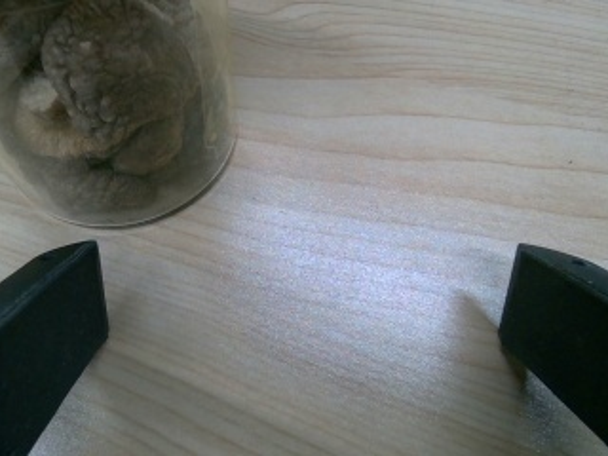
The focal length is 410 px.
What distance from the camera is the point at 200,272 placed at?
101mm

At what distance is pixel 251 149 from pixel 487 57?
0.09 m

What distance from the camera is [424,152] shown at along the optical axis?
12.4 centimetres

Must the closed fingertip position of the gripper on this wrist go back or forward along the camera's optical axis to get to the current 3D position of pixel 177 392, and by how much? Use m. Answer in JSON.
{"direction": "back", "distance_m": 0.025}

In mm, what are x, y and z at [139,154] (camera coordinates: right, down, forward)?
(-36, -16, 87)

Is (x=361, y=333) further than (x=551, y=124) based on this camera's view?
No

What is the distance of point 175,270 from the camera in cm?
10.0

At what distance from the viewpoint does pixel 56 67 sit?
0.224 feet

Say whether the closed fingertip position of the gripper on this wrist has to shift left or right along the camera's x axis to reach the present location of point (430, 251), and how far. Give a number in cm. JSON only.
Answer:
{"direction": "right", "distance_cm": 3.4}

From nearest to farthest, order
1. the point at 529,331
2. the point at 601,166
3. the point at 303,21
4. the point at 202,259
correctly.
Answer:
the point at 529,331 → the point at 202,259 → the point at 601,166 → the point at 303,21

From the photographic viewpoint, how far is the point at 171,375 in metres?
0.09

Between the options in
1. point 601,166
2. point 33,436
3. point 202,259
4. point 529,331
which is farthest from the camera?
point 601,166

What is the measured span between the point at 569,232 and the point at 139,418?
115 mm

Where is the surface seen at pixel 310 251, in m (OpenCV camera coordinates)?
(0.001, 0.006, 0.106)

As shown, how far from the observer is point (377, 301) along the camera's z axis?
10.1cm

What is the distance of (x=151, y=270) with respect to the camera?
0.327 feet

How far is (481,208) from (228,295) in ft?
0.23

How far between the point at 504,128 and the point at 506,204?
28 mm

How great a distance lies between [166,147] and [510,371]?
0.301ft

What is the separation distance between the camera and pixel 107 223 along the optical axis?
3.96 inches

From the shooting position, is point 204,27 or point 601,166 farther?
point 601,166

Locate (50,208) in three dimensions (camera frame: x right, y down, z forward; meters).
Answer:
(-0.064, -0.005, 0.099)

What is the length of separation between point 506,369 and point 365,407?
0.110 ft

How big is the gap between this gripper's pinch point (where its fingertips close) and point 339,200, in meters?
0.02

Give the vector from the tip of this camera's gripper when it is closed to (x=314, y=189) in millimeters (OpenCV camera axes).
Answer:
(5, -17, 2)

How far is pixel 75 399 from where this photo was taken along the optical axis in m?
0.08

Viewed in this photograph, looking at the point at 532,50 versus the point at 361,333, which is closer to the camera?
the point at 361,333
